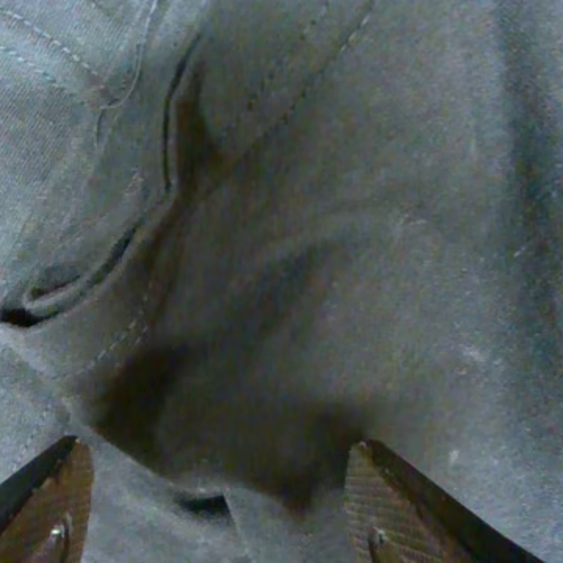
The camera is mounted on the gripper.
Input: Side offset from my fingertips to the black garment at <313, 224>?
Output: Right: 1.9cm
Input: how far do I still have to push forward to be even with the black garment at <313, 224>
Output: 2.6cm
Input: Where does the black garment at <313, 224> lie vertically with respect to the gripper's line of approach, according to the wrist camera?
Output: Up: 3.9cm
